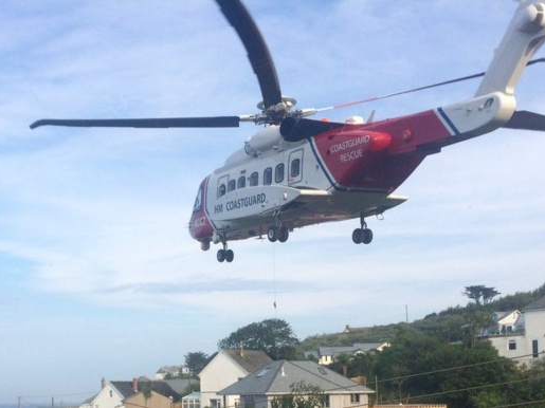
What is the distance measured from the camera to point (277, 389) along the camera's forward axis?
199 ft

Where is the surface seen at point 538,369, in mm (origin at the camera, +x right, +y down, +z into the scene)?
(18318, 11422, 64464)

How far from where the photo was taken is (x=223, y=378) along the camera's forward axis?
259ft

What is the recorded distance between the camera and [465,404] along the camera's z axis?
196 ft

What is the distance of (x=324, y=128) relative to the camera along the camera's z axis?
26976 mm

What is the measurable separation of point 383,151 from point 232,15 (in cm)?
579

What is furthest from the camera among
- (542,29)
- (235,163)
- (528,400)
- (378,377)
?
(378,377)

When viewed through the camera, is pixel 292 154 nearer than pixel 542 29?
No

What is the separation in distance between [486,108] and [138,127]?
34.9 feet

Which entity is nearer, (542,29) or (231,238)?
(542,29)

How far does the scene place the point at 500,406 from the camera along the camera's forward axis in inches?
2208

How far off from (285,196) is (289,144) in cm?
184

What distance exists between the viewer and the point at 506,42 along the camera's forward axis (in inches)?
859

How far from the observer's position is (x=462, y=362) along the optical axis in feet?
207

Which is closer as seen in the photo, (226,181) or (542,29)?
(542,29)

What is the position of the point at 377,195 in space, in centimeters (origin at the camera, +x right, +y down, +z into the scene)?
(300, -26, 2684)

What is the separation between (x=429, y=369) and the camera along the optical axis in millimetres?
66108

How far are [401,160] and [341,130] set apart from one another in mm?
2156

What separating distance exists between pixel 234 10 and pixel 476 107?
6.18 m

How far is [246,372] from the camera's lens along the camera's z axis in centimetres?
7862

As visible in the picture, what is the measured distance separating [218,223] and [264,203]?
380cm

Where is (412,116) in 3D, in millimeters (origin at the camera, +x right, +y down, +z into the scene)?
(3667, -2292, 24604)

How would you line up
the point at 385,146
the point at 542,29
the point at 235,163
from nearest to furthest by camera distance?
the point at 542,29
the point at 385,146
the point at 235,163
